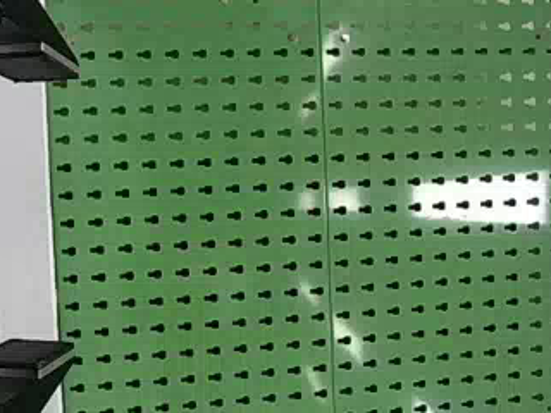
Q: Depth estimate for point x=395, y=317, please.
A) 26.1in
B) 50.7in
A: A)
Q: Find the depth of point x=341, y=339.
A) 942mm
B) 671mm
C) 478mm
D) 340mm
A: B)
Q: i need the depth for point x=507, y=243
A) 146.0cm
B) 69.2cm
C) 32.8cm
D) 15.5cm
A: B)
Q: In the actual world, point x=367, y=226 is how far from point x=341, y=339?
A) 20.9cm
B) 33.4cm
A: A)
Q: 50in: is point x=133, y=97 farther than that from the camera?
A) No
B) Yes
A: A)
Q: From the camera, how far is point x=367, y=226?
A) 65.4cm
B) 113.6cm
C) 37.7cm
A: A)
